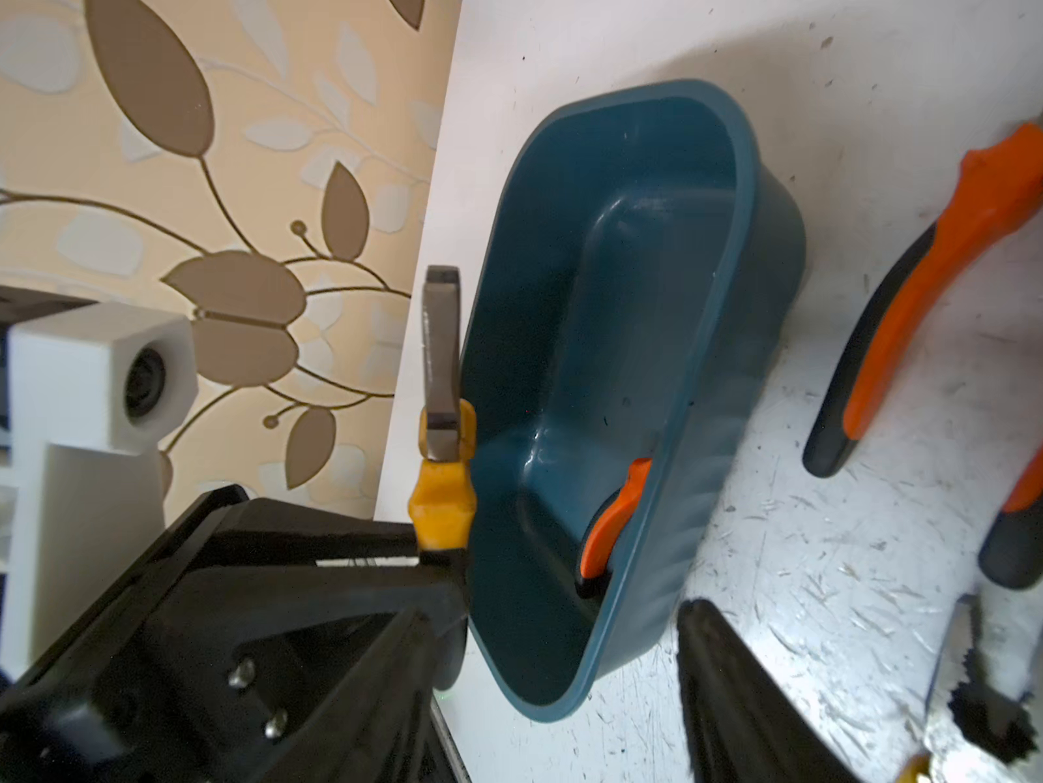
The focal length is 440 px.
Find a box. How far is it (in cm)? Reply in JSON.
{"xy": [658, 270], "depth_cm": 22.6}
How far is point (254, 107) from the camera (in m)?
0.50
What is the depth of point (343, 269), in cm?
58.7
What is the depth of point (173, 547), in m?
0.14
